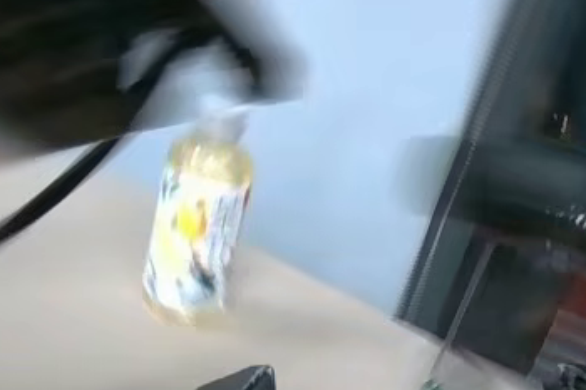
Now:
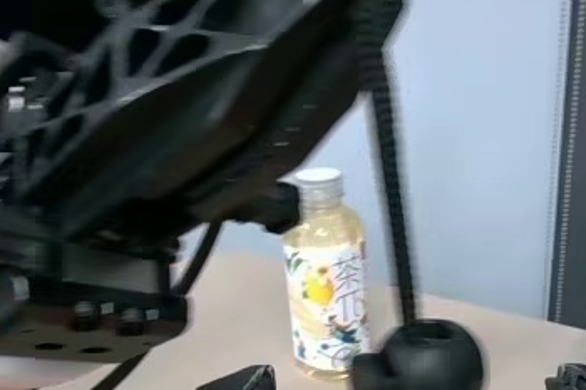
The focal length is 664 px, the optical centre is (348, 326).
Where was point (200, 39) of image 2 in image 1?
moved
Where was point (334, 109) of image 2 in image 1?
moved
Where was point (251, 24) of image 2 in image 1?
out of view
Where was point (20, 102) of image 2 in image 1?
out of view
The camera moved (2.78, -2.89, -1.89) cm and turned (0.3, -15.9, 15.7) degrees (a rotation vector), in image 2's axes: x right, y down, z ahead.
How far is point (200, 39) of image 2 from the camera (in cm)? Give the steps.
Same point in image 1: it moved, so can't triangulate
Estimated depth ≈ 9.4 cm
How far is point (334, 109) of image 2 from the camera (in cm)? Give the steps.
Same point in image 1: it moved, so can't triangulate
Estimated depth ≈ 10.1 cm
